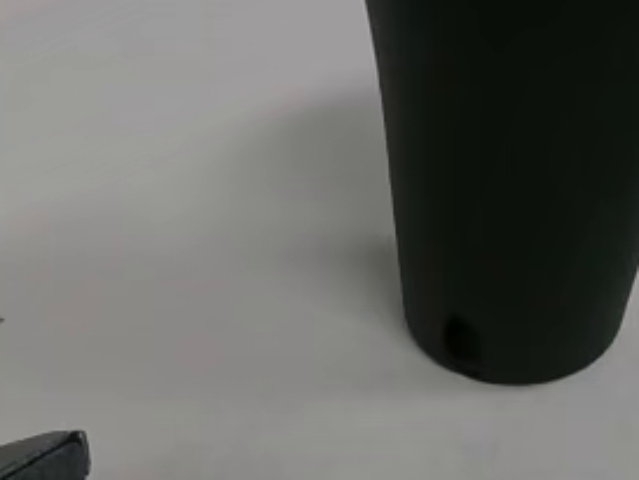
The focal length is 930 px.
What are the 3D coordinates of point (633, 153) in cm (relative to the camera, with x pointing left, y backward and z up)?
(-6.2, -18.6, 1.7)

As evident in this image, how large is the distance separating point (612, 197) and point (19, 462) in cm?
14.3

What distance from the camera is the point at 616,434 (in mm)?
203

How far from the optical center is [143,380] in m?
0.23

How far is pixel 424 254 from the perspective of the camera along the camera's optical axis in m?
0.21

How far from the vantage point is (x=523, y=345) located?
0.696 ft

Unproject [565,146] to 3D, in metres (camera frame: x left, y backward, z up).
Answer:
(-0.047, -0.182, 0.018)

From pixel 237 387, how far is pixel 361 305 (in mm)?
41

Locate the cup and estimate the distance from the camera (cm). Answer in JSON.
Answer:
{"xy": [558, 87], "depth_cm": 17.3}

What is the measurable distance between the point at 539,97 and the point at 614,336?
0.08 meters

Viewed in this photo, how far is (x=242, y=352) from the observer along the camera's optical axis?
0.757 ft

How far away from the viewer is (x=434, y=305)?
21.9 centimetres

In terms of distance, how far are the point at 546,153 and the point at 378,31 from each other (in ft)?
0.14

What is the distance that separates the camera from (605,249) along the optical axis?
0.661ft

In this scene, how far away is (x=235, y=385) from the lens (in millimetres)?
222
